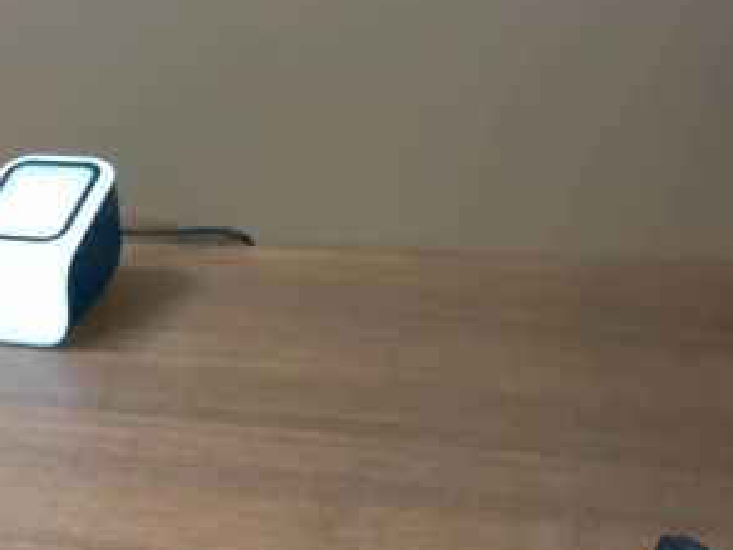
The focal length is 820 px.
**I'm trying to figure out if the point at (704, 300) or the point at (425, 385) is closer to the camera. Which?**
The point at (425, 385), it seems.

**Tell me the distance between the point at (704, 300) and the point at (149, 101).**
Approximately 0.408 m.

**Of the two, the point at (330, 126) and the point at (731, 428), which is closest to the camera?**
The point at (731, 428) is in front.

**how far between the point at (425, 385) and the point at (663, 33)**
Straight line: 0.284 m.

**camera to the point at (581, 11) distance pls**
The depth is 0.552 m.

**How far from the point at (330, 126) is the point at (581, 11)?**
About 0.182 m.

